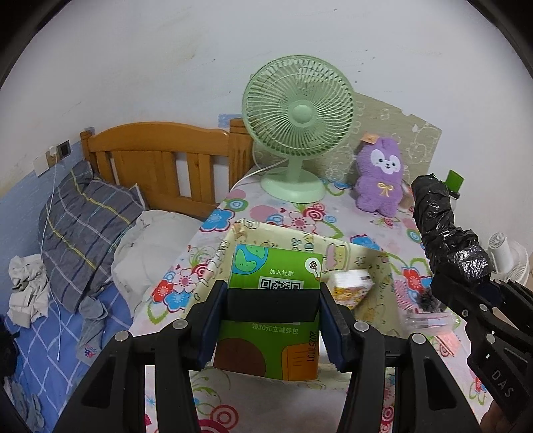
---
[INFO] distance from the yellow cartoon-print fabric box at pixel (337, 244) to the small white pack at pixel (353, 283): 5.0 cm.
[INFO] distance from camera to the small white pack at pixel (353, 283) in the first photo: 20.6 cm.
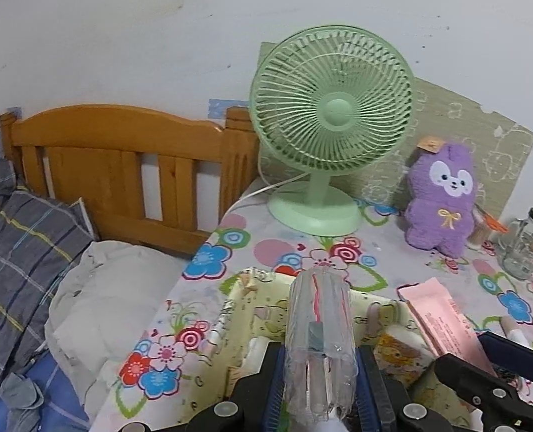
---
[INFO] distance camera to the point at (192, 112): 63.5 cm.
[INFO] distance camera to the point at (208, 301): 34.9 cm.
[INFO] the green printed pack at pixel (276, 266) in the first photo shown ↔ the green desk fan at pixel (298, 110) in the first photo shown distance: 30.0 cm.
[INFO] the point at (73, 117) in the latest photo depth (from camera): 68.4 cm.
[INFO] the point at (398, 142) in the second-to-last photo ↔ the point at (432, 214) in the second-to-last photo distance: 49.9 cm.
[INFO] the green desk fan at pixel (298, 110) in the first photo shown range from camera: 30.1 cm.
